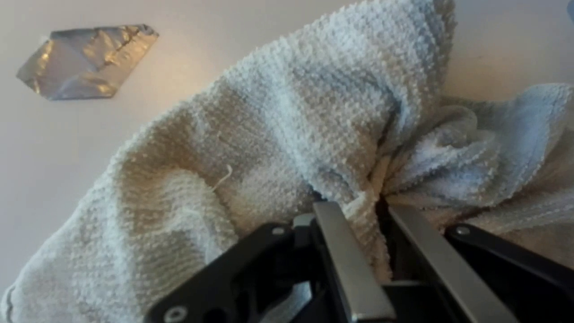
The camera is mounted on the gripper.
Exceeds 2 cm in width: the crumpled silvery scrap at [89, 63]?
Yes.
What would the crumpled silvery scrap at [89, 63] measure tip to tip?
6.4 cm.
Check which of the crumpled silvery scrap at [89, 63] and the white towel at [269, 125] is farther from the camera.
The crumpled silvery scrap.
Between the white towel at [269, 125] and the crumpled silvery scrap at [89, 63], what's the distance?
11.0 cm.
